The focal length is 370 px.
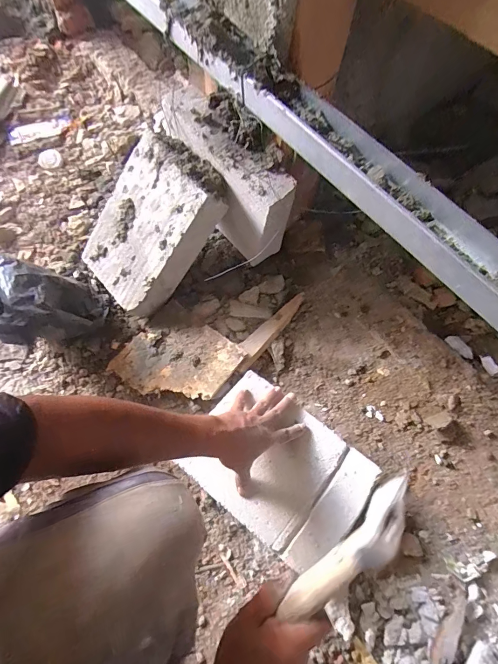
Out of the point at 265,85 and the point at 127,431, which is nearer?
the point at 127,431

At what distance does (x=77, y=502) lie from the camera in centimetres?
33.2

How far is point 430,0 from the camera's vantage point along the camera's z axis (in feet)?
2.134

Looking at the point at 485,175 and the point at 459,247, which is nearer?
the point at 459,247

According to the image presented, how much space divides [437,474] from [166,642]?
0.513 meters

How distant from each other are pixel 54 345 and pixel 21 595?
0.530 meters

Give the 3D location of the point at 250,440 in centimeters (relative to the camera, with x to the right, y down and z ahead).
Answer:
(0.2, 15.2, 51.2)

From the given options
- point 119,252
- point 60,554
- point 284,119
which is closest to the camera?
point 60,554

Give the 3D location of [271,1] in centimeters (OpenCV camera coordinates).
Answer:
(2.7, -38.7, 43.0)

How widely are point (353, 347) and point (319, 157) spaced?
396 mm

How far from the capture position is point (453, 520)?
0.609m

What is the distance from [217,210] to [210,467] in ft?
1.438

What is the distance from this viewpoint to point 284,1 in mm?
422

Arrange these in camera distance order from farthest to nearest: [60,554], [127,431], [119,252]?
[119,252] > [127,431] > [60,554]

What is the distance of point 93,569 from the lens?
0.291 meters

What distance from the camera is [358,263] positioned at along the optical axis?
80.5cm

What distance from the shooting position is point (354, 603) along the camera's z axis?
0.564m

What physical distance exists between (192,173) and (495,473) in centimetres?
73.4

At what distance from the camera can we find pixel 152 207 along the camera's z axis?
0.674 meters

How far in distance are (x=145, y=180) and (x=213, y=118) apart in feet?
0.533

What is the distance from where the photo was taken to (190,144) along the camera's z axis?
2.161ft

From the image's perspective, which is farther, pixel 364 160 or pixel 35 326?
pixel 35 326

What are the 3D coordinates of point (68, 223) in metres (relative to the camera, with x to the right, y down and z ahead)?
(-0.410, -0.248, 0.834)
